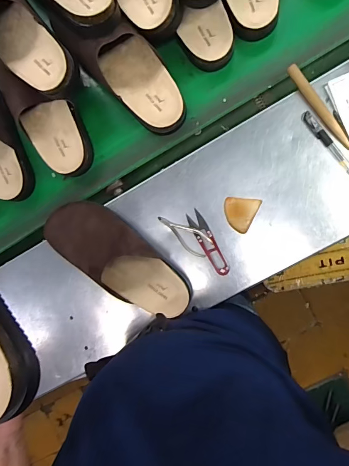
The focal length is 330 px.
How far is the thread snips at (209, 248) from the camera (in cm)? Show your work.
Opposite edges: (194, 208), (228, 273)
True span across the view ~ 12.5 cm
Apparent span = sqrt((228 - 194)**2 + (273 - 208)**2) = 73 px
Depth = focal length * true span / apparent span = 330 * 12.5 / 73 = 56.5 cm
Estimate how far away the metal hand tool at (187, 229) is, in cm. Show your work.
Opposite edges: (157, 217), (205, 254)
True span across the view ~ 10.4 cm
Apparent span = sqrt((205 - 157)**2 + (254 - 217)**2) = 61 px
Depth = focal length * true span / apparent span = 330 * 10.4 / 61 = 56.3 cm
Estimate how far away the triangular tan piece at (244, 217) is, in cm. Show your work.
Opposite edges: (223, 203), (262, 203)
True span across the view ~ 6.5 cm
Apparent span = 262 - 223 = 39 px
Depth = focal length * true span / apparent span = 330 * 6.5 / 39 = 55.0 cm
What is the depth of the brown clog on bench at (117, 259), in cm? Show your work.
Opposite edges: (55, 211), (186, 310)
True span across the view ~ 27.2 cm
Apparent span = sqrt((186 - 55)**2 + (310 - 211)**2) = 164 px
Depth = focal length * true span / apparent span = 330 * 27.2 / 164 = 54.7 cm
